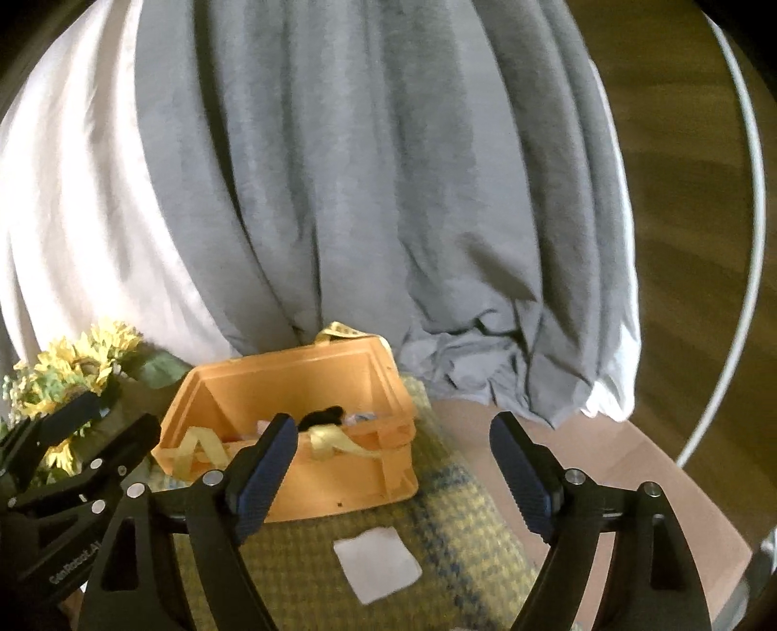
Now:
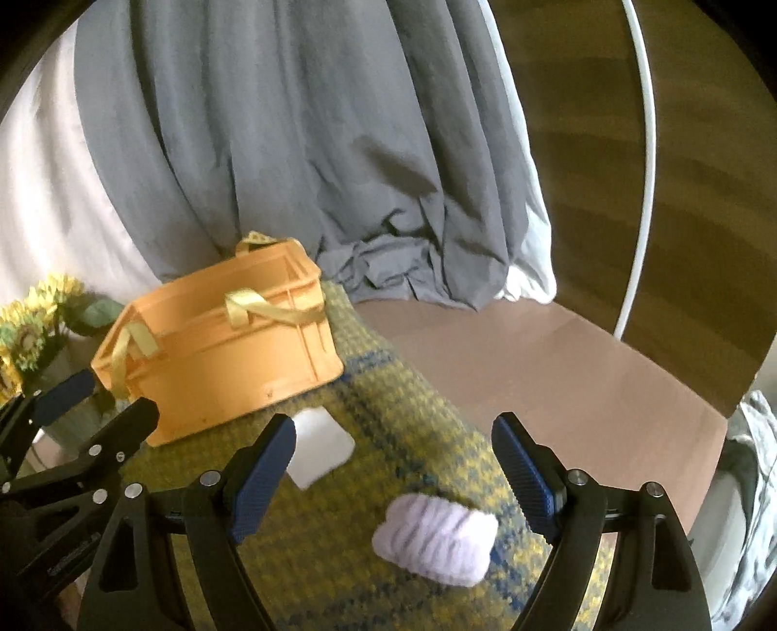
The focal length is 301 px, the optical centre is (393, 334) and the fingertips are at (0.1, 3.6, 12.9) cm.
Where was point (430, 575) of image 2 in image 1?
out of view
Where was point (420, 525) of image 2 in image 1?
out of view
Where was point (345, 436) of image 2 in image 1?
[413, 564]
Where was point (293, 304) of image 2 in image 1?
[382, 442]
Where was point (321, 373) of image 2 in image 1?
[395, 490]
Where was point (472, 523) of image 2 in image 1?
out of view
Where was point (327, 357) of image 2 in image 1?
[403, 476]
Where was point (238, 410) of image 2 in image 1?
[305, 513]
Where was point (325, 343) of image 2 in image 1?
[404, 462]
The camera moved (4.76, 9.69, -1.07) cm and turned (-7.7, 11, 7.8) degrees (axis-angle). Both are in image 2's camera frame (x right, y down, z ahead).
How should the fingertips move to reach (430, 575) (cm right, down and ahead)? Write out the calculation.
Same point in image 1: out of view, so can't triangulate
Depth ~ 16.3 cm
Right of the camera ~ 2.7 cm
Down from the camera ~ 17.4 cm
Offset = (right, down, depth) - fingertips = (2.7, 17.4, 16.3) - (0.1, 3.6, 12.9) = (2.6, 13.8, 3.4) cm
Would closing now pinch that exact spot? no
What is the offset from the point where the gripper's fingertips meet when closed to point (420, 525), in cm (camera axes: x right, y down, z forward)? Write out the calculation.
Same point in image 1: out of view, so can't triangulate
Depth ~ 17.5 cm
Right of the camera ~ 1.9 cm
Down from the camera ~ 13.1 cm
Offset = (right, down, depth) - fingertips = (1.9, 13.1, 17.5) - (0.1, 3.6, 12.9) = (1.8, 9.5, 4.6) cm
Would closing now pinch that exact spot? no
